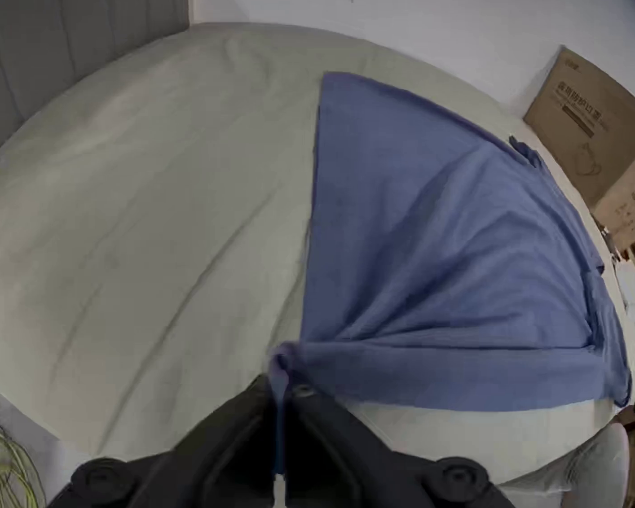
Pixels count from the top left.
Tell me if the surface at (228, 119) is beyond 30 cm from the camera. no
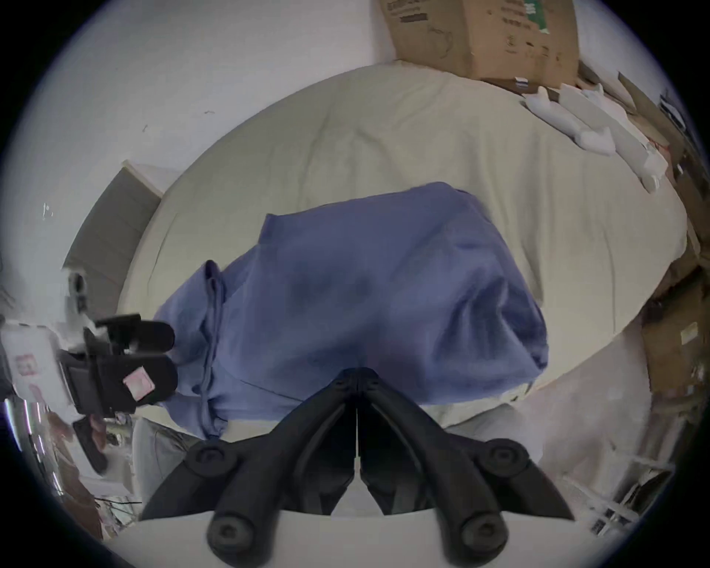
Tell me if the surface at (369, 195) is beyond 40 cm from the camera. no
